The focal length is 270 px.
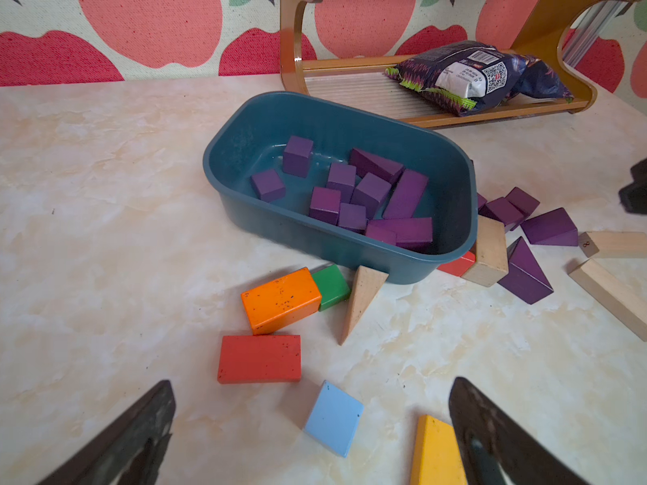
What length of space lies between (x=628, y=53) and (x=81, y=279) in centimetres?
98.7

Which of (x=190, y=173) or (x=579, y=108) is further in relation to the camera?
(x=579, y=108)

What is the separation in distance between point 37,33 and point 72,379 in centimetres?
45.9

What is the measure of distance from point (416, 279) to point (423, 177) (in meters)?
0.121

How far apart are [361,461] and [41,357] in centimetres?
24.3

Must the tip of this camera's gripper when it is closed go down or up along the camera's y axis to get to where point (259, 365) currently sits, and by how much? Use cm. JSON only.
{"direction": "down", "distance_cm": 3.5}

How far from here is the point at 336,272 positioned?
247 mm

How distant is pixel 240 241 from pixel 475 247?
8.96 inches

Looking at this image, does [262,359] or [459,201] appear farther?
[459,201]

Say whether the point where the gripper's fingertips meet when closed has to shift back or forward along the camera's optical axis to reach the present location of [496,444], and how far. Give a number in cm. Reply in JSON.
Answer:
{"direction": "back", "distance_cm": 2.1}

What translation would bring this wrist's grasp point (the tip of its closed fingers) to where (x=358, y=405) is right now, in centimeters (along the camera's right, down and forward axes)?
(2.7, 5.1, 8.4)

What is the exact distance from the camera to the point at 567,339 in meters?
0.261

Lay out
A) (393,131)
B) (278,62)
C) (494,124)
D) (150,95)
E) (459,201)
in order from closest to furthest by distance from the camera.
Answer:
(459,201), (393,131), (150,95), (494,124), (278,62)

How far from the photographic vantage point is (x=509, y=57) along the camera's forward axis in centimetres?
37.5

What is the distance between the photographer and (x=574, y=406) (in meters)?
0.230

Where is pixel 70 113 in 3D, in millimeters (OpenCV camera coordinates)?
(-336, -160, 339)

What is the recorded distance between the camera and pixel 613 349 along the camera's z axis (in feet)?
0.861

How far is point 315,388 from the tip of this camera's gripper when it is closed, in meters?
0.125

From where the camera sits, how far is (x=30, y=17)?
0.339 m

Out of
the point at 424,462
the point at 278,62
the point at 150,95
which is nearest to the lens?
the point at 424,462

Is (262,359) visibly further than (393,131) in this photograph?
No

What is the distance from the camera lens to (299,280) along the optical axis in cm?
22.3

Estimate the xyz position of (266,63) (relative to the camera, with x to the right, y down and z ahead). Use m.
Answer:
(-0.103, -0.300, 0.475)

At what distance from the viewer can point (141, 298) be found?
0.739ft

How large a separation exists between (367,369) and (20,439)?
0.238 m

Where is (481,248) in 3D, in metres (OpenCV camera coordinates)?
(0.149, 0.005, 0.268)

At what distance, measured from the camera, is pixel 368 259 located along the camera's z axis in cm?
23.1
